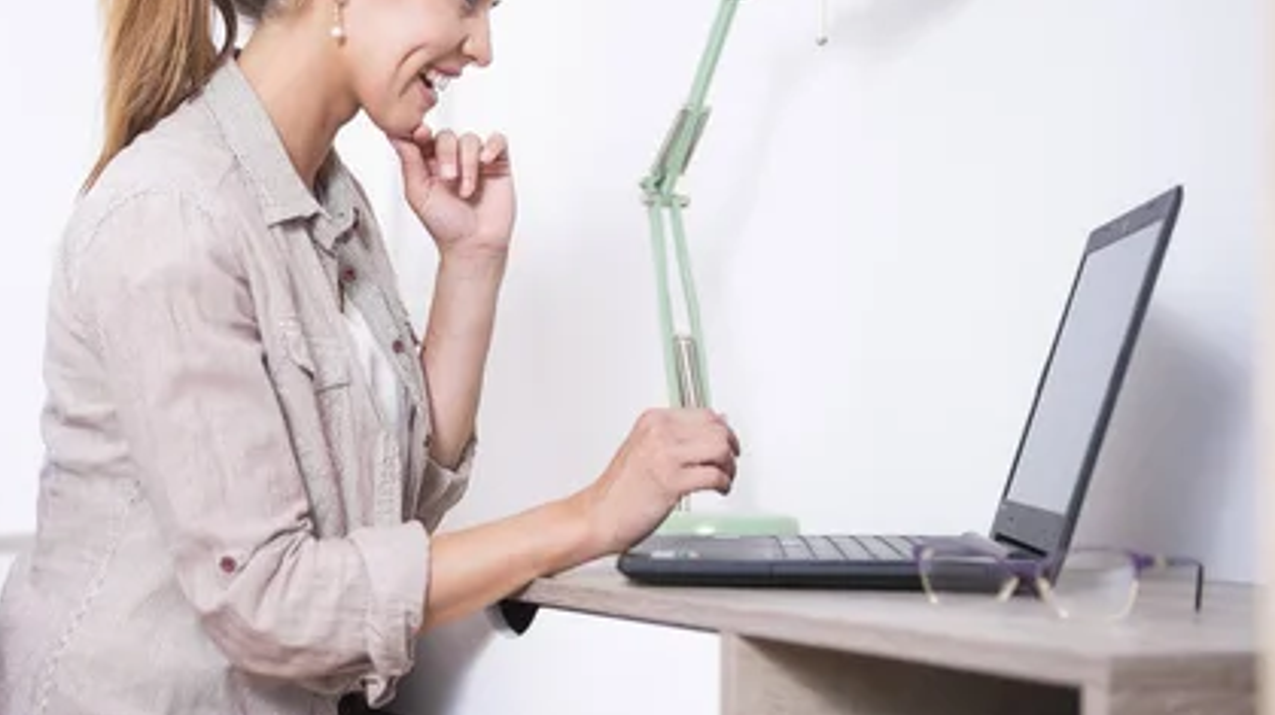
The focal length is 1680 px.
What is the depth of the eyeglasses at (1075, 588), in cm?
99.3
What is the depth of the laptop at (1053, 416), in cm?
113.8
